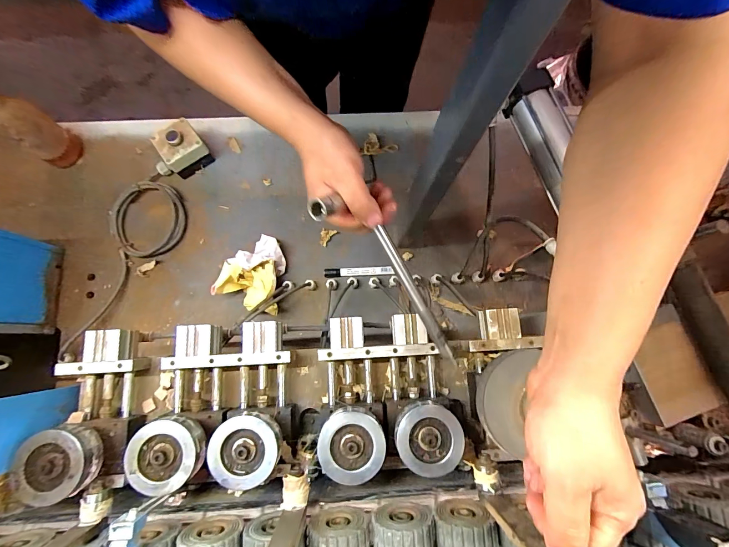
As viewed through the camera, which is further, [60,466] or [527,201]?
[527,201]

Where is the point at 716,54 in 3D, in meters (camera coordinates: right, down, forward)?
(0.212, -0.132, 0.205)

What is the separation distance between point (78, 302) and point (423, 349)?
624mm

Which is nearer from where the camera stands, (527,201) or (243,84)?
(243,84)

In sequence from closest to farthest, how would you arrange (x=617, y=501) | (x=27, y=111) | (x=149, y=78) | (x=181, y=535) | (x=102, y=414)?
(x=617, y=501) → (x=181, y=535) → (x=102, y=414) → (x=27, y=111) → (x=149, y=78)

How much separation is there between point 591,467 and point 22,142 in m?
0.902

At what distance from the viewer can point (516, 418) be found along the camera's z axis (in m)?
0.374

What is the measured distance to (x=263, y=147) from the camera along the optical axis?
0.689 meters

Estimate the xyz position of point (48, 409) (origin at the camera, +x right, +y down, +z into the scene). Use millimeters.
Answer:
(-410, 176, 441)

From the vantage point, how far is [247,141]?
694 mm

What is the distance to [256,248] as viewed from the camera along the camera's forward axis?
2.067 ft

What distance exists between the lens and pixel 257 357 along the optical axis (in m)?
0.438

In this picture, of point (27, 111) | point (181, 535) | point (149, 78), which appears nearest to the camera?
point (181, 535)

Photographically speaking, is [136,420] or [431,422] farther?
[136,420]

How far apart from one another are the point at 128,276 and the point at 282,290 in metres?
0.288

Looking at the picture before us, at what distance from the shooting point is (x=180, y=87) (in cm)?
133.8

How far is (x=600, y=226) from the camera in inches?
9.59

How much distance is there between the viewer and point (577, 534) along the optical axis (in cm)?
21.6

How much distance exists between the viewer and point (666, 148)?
220 mm

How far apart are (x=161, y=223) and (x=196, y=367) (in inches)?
13.42

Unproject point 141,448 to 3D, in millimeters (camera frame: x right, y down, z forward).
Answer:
(-235, 185, 359)

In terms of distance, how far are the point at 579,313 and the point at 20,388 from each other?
2.523 feet

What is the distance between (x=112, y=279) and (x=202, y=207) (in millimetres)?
205
